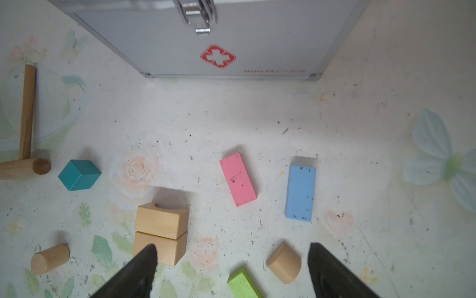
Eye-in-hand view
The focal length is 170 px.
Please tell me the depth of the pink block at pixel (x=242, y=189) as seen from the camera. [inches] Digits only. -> 8.3
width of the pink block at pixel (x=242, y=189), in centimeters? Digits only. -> 2.8
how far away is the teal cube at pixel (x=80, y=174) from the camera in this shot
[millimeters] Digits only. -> 232
